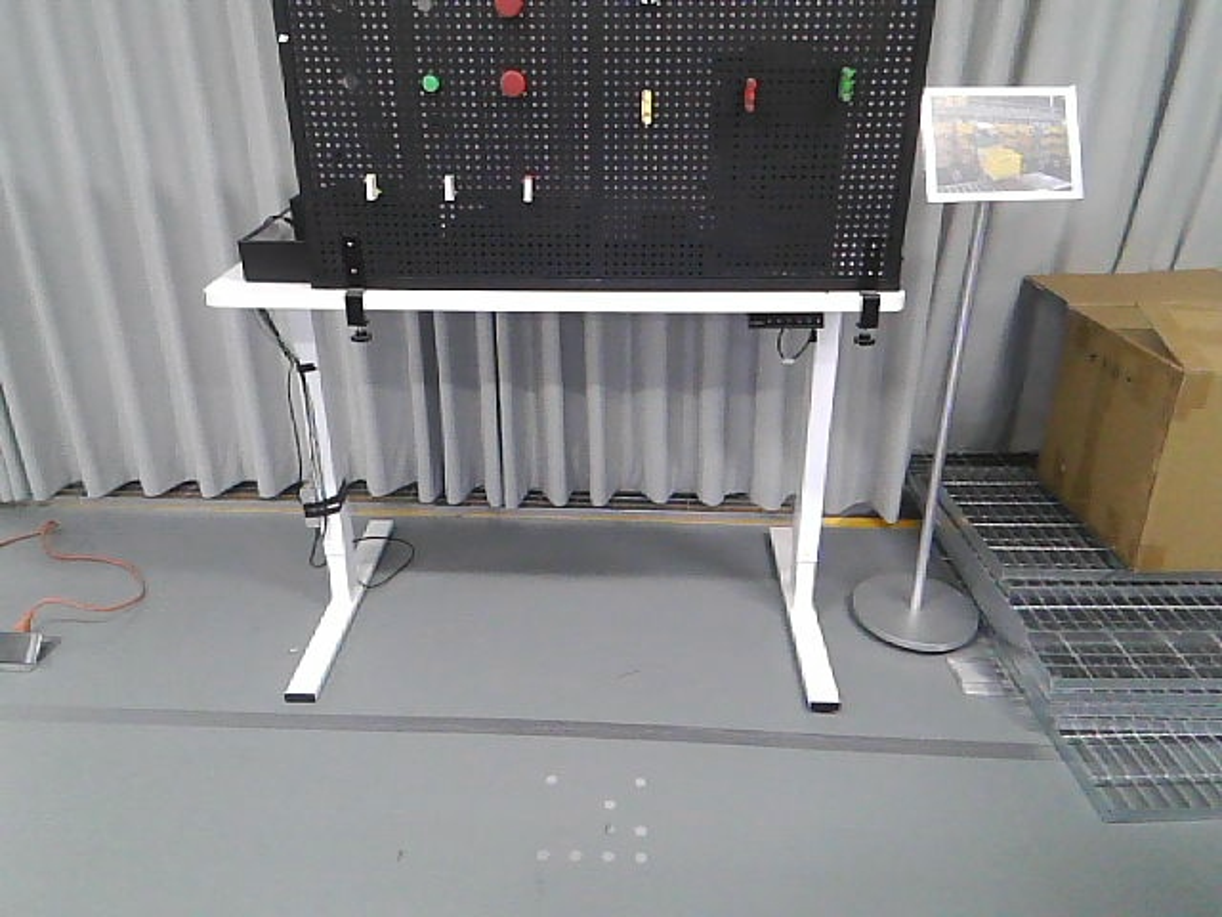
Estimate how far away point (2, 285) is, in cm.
233.3
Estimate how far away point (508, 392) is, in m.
2.388
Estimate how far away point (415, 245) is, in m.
1.558
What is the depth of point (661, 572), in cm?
231.9
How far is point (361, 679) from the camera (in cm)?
202.2
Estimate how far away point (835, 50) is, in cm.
140.3
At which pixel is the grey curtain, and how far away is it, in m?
(138, 138), 2.226 m
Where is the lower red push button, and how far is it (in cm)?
(514, 83), 142.9 cm
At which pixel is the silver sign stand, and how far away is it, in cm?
(904, 612), 216.6 cm
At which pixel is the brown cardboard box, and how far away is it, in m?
(1119, 377), 1.895 m
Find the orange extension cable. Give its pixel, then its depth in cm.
(31, 618), 208.0 cm
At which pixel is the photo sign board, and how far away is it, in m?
(1003, 144), 1.715 m
